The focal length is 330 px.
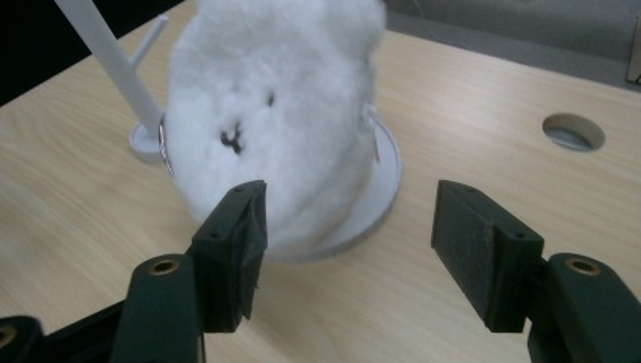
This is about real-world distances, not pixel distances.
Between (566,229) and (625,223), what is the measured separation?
0.04 metres

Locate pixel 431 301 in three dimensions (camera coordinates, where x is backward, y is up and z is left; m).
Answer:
(-0.216, -0.079, -0.074)

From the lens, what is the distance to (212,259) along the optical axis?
6.8 cm

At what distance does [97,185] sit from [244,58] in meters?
0.22

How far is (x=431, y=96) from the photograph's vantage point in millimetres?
341

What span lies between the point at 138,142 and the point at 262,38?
0.689 ft

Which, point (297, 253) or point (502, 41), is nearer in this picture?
point (297, 253)

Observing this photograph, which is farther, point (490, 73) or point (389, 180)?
point (490, 73)

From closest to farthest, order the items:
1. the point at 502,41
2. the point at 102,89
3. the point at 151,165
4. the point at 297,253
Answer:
1. the point at 297,253
2. the point at 151,165
3. the point at 102,89
4. the point at 502,41

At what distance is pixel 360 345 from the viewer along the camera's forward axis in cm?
20.4

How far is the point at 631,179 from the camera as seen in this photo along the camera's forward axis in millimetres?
263

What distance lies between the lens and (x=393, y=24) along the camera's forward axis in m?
1.68

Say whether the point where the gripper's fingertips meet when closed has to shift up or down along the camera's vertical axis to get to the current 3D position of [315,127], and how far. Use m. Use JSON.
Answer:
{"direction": "up", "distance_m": 0.029}

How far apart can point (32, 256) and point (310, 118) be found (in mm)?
268

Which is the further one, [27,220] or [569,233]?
[27,220]

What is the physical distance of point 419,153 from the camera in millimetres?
295

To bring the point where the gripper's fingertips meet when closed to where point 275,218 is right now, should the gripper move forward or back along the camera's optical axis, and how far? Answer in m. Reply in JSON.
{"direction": "forward", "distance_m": 0.029}

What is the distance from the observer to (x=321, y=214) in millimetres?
139

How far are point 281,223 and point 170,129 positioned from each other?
0.11 m

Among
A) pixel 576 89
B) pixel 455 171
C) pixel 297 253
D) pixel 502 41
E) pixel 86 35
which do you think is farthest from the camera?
pixel 502 41

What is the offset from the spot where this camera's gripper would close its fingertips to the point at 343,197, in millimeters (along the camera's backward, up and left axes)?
(-25, 0, -1)

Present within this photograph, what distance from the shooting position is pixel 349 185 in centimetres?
13.7

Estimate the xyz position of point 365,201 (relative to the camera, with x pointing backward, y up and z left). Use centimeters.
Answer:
(-25.1, -1.6, -3.4)

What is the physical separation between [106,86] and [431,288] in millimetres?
416

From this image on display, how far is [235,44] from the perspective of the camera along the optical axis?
17.0 centimetres

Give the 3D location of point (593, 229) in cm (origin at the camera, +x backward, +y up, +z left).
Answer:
(-23.9, -3.5, -20.0)

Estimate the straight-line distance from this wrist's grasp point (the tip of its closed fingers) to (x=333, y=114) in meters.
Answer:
0.04
